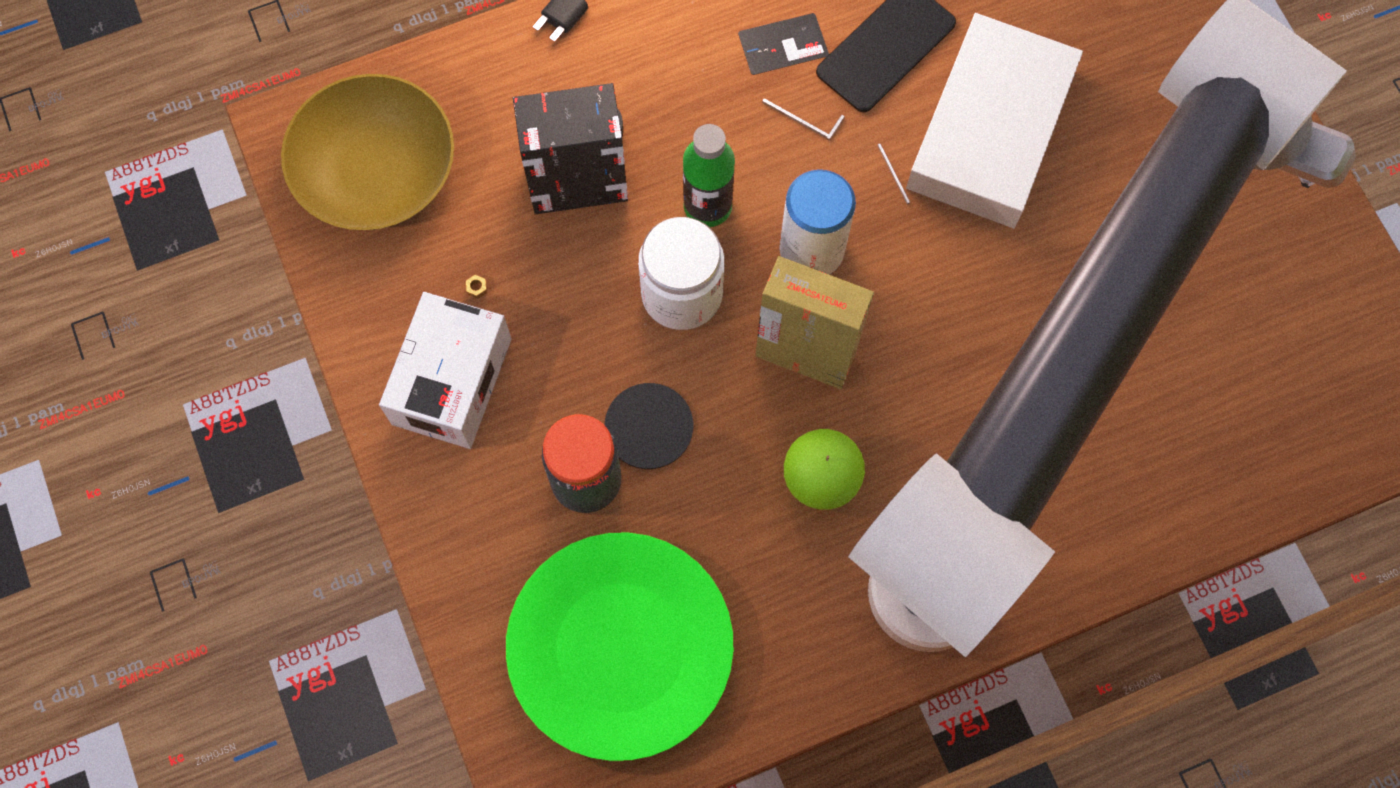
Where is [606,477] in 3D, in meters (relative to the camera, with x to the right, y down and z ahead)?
(-0.085, 0.076, 1.419)

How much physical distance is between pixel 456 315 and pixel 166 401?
861 mm

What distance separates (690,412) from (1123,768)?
2.915 ft

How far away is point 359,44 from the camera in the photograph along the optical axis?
7.723ft

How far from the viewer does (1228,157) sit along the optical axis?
3.461ft

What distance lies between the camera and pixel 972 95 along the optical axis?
159.6 centimetres

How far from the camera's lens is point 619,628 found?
1.470 m

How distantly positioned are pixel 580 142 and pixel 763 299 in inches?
9.27

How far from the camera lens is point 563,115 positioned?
1.476 meters

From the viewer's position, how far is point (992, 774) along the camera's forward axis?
117.5 centimetres

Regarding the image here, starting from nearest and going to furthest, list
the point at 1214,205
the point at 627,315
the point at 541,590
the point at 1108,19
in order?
the point at 1214,205
the point at 541,590
the point at 627,315
the point at 1108,19

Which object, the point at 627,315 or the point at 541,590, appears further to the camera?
the point at 627,315

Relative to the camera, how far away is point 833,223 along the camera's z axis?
146.7cm

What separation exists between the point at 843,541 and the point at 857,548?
548mm

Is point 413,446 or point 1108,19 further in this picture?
point 1108,19

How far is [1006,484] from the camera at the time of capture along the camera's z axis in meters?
0.956

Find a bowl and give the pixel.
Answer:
(367, 152)

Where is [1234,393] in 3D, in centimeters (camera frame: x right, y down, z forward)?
(52.8, 0.0, 154.7)

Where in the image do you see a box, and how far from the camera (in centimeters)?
[811,322], 140.9 centimeters
